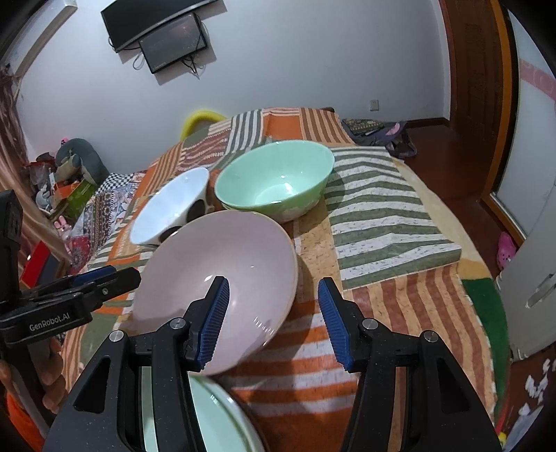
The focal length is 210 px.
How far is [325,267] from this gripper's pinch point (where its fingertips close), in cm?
7.4

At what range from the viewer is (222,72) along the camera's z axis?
3.516ft

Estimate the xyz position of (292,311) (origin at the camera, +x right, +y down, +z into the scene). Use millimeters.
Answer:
(17, 67, 173)

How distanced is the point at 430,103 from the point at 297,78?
1.261m

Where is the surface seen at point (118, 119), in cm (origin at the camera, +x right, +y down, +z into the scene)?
(-112.0, -81.8, 111.0)

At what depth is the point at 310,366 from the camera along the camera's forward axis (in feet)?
0.448

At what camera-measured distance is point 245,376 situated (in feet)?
0.482

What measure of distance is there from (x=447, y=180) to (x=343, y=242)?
4.344 feet

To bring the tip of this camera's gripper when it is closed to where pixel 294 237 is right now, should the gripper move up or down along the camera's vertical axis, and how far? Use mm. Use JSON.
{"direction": "up", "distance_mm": 29}

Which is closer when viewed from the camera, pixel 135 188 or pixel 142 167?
pixel 135 188

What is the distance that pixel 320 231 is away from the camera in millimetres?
217

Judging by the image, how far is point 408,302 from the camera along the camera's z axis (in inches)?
5.52

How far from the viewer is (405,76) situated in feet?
3.675

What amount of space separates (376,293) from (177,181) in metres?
0.318

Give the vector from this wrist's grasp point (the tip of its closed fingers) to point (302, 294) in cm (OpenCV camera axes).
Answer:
(2.5, 1.8, 5.0)

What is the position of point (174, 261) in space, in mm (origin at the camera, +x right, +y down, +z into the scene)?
(-97, 30, 199)

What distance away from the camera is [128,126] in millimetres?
1177

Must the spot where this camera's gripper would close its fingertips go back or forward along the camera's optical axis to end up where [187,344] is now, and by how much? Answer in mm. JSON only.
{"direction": "back", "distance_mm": 64}

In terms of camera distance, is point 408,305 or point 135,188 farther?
point 135,188

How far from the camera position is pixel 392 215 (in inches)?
7.87

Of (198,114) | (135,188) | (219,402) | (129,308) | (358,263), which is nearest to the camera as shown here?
(219,402)

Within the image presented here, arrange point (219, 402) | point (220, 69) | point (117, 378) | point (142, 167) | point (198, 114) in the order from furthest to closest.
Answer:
point (142, 167) → point (198, 114) → point (220, 69) → point (219, 402) → point (117, 378)

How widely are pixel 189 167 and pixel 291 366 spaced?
0.559 metres

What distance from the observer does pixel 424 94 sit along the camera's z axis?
122.0 cm

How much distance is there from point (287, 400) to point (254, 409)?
2.9 centimetres

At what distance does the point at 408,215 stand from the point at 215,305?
209 mm

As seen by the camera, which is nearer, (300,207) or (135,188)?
(300,207)
